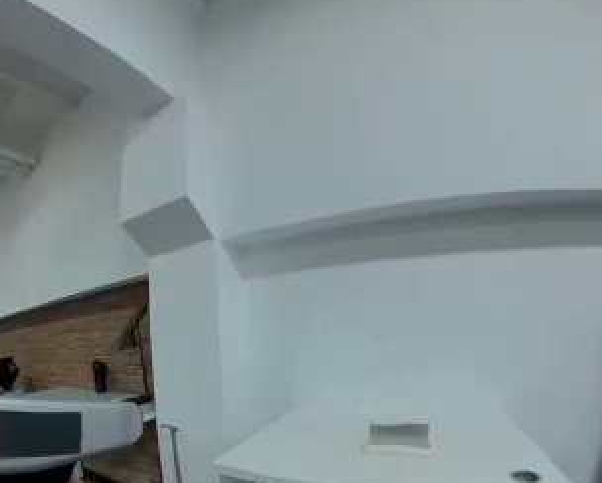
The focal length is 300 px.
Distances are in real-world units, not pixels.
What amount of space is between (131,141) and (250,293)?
36.37 inches

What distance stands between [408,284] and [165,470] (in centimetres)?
132.1

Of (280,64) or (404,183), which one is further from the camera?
(280,64)

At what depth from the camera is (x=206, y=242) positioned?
1.212 meters

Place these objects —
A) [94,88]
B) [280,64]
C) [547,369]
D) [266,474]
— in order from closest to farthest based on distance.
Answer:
[266,474], [547,369], [94,88], [280,64]

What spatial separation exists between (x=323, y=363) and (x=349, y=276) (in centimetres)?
35.8

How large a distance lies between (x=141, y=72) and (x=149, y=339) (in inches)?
50.45

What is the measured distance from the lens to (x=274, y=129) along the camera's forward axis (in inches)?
49.71

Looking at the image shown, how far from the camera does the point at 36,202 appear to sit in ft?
6.662

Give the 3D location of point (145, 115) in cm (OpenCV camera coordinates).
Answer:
(-70.6, -63.0, 133.7)

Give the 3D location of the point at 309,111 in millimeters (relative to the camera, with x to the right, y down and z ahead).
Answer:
(40, -522, 1229)

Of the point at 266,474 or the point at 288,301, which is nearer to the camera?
the point at 266,474

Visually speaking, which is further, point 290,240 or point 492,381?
point 290,240

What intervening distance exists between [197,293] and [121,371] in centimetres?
88.0

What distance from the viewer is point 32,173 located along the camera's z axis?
2.191 m

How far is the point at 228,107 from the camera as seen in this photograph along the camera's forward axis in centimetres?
138.5

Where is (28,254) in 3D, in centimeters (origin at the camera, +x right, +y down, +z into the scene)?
(-219.4, -4.5, 192.7)

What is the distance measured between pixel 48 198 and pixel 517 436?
3.030 m

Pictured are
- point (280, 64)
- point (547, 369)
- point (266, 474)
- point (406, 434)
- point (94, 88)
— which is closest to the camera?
point (266, 474)

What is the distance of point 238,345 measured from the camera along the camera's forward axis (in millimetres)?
1171

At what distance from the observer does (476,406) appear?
0.878 metres

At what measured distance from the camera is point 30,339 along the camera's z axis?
1928 millimetres

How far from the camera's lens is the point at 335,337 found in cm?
111.8
